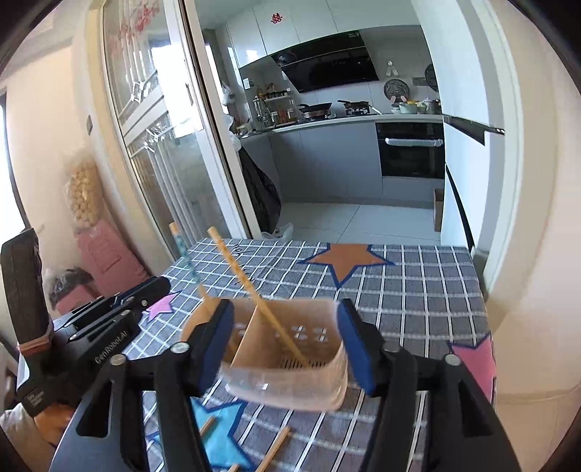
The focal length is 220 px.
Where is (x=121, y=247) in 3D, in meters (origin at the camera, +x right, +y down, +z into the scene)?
(-1.083, -0.008, 1.196)

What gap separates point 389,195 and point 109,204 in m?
2.17

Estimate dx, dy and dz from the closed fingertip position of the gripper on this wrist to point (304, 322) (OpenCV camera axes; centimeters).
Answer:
(1.9, 3.8, 8.6)

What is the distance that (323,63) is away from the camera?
157.3 centimetres

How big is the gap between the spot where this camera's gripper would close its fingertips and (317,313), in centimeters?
8.4

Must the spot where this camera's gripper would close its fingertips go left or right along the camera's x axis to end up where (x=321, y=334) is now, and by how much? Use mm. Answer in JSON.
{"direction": "right", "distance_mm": 37}

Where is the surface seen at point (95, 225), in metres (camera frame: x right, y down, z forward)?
(-1.194, -0.143, 1.031)

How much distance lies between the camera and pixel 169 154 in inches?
26.21

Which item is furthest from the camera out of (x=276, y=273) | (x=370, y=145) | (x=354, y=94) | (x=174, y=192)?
(x=354, y=94)

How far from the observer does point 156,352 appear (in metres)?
0.34

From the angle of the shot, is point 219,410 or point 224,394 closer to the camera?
point 219,410

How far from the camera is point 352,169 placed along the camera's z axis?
68.75 inches

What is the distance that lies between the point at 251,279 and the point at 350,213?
60.15 inches

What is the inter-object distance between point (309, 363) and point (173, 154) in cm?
74.9

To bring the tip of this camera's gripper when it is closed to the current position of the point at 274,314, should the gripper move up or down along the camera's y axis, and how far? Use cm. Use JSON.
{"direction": "down", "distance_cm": 3.1}

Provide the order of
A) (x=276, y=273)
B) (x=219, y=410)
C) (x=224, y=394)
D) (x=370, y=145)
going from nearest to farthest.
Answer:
(x=219, y=410) < (x=224, y=394) < (x=276, y=273) < (x=370, y=145)

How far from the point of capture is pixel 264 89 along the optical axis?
2069 mm

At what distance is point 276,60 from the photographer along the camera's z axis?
1626 millimetres

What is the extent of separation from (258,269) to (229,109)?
223.7cm

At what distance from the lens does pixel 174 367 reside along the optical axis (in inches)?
2.68

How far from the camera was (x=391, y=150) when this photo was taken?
1472mm

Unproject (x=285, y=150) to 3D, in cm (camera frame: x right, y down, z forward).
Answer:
(0.8, -92.4, 197.4)

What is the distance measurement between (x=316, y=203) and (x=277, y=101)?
124.3 centimetres

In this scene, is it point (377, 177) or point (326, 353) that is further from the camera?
point (377, 177)

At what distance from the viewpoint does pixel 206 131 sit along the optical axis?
493 millimetres

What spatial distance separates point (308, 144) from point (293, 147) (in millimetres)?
154

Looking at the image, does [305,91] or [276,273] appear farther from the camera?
[305,91]
